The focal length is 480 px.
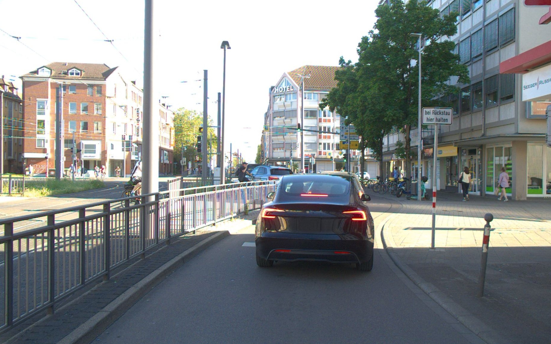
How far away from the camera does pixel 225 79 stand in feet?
42.5

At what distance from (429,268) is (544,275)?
1.59 m

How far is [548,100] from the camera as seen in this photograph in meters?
9.18

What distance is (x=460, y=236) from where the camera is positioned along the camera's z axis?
11056 millimetres

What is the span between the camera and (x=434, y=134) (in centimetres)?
3771

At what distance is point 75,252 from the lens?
503cm

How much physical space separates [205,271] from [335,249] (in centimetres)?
201

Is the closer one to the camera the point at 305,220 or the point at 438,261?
the point at 305,220

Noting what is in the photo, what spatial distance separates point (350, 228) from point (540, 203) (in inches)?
780

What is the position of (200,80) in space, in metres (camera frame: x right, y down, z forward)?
(-4.02, -4.70, 26.02)

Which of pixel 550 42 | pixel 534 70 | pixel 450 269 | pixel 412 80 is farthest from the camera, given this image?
pixel 412 80

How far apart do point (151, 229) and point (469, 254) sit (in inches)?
223

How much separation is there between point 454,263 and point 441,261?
0.87 ft

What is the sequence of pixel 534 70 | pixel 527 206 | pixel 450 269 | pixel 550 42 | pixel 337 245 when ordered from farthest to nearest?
pixel 527 206 → pixel 534 70 → pixel 550 42 → pixel 450 269 → pixel 337 245

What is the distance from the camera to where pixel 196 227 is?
1025 centimetres

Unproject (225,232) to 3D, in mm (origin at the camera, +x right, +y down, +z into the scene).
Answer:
(-1106, 1275, 10697)

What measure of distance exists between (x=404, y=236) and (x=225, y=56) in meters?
6.48

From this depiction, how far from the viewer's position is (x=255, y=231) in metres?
11.8

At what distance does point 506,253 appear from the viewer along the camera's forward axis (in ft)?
28.3

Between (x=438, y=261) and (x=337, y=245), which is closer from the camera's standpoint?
(x=337, y=245)

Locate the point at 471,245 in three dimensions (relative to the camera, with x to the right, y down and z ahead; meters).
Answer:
(4.00, 1.44, 9.80)

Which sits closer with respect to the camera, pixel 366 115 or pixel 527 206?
pixel 527 206

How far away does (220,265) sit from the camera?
7719 millimetres
